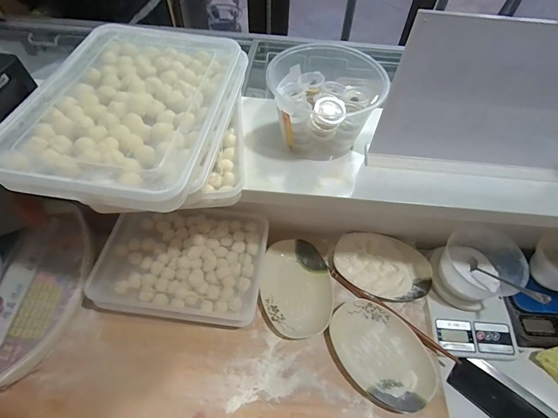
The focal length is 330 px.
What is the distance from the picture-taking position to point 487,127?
1.518ft

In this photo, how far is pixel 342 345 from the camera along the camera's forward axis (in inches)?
23.23

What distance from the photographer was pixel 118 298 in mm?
584

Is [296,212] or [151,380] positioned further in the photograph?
[296,212]

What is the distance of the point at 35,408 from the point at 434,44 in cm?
77.2

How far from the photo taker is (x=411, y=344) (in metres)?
0.588

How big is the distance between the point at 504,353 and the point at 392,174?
42.2cm

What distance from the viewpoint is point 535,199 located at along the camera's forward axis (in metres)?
0.474

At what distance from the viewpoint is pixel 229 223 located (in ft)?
2.214

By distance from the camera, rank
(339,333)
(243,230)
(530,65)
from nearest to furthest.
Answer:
(530,65) → (339,333) → (243,230)

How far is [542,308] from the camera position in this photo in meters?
0.629

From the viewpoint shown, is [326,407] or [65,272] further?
[65,272]

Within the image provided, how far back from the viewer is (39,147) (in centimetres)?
36.7

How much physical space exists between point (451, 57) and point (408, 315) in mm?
469

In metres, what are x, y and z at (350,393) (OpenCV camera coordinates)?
(0.120, 0.312, 0.552)

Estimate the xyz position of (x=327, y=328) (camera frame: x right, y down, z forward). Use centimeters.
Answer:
(8.9, 21.8, 59.5)

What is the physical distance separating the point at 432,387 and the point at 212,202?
1.552 feet

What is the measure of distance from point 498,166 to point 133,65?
0.567 metres

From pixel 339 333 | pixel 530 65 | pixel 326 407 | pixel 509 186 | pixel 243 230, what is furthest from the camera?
pixel 243 230

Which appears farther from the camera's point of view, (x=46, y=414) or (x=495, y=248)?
(x=495, y=248)

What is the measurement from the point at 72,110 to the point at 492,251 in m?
0.754

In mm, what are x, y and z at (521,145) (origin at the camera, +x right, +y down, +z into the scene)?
(360, -94, 482)

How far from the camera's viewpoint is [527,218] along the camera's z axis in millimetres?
465
